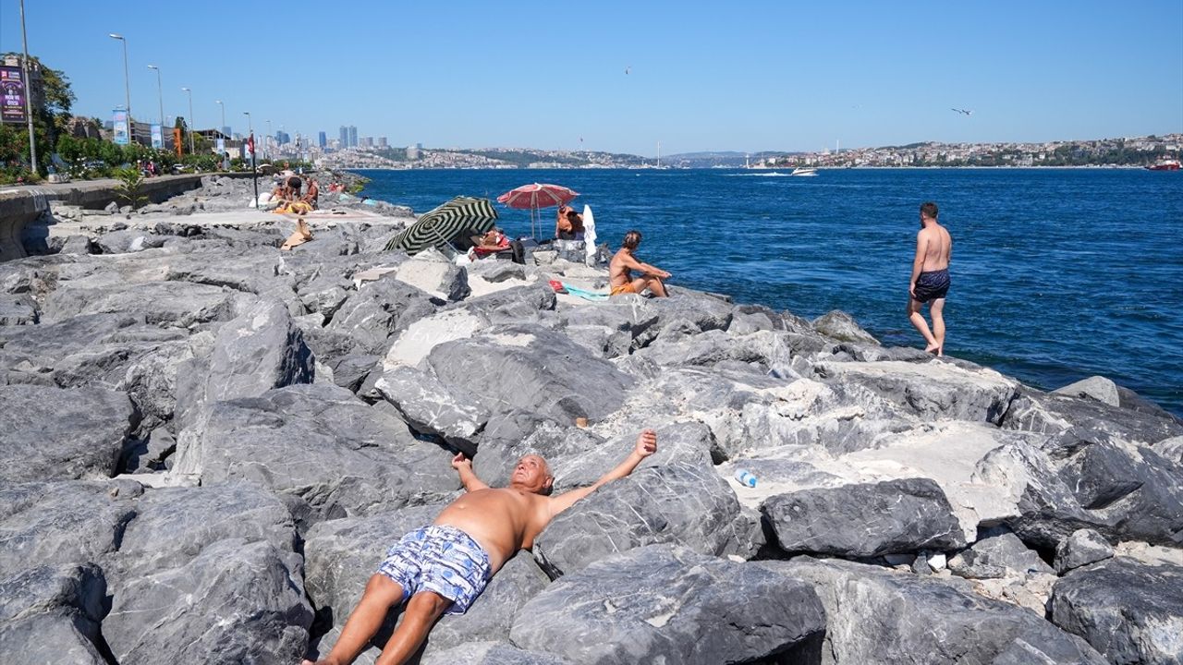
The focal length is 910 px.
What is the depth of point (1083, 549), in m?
4.984
